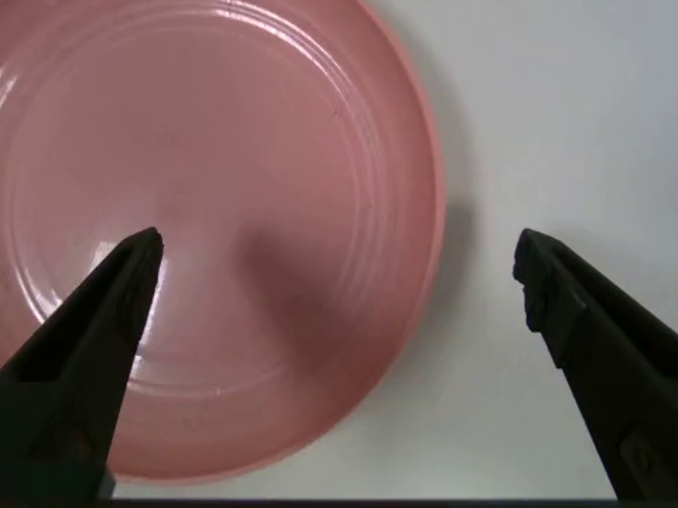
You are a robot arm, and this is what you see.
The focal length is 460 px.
Is distance camera to the point at (x=431, y=479) smaller than 10 inches?
Answer:
yes
Estimate the camera's range to the point at (x=431, y=419). Report lengths in inches. Digits only.
Answer:
6.0
What is the depth value of the point at (x=526, y=439), in inches? Digits only.
Answer:
5.9
Measure the point at (x=260, y=45) to the point at (x=526, y=439), straight line. Report lengths in inches. Digits only.
Answer:
6.0
What distance is the point at (x=129, y=99) from the camera at, in inches? Digits only.
Answer:
6.1
If I'm looking through this camera, how far away is the point at (x=473, y=82), in inches? Digits only.
Answer:
5.9
Find the depth of the point at (x=260, y=45). Report lengths in inches. Digits only.
Answer:
5.7
i need the depth for the point at (x=384, y=409)
Report lengths in inches. Digits only.
Answer:
6.0
